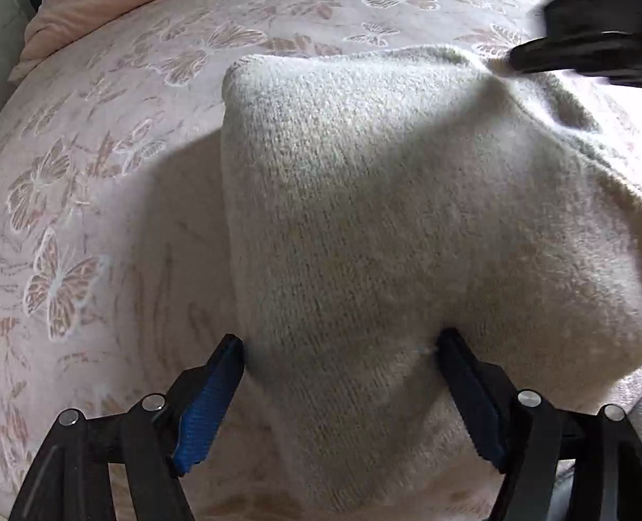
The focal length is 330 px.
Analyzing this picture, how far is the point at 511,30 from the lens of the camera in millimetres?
319

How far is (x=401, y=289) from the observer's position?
0.12 metres

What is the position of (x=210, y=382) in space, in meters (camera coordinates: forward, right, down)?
(0.091, -0.034, 0.037)

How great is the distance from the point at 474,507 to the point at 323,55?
0.38 meters

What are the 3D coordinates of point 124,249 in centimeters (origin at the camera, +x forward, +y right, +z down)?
(20.0, -13.7, -0.7)

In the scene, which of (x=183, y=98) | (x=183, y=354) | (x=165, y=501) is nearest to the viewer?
(x=165, y=501)

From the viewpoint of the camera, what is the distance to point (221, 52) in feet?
1.04

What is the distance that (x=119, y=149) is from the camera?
0.25 meters

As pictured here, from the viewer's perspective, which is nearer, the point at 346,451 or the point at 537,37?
the point at 346,451

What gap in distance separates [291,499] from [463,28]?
1.618 ft

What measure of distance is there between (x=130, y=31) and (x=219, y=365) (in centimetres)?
67.8

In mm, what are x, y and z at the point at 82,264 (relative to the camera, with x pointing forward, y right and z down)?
(199, -179, 4)

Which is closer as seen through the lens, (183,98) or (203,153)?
(203,153)

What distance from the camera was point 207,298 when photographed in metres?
0.18

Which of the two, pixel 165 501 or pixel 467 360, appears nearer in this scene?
pixel 165 501

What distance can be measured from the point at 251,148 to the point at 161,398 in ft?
0.38

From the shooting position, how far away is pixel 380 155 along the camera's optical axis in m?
0.14

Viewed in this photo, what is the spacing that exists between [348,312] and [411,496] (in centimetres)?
10.1

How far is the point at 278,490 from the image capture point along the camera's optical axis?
13.1cm

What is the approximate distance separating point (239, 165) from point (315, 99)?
0.05m

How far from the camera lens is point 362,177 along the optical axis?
134mm

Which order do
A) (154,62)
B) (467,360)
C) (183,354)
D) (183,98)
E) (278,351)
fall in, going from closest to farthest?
(467,360)
(278,351)
(183,354)
(183,98)
(154,62)

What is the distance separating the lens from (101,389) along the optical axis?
0.515 feet
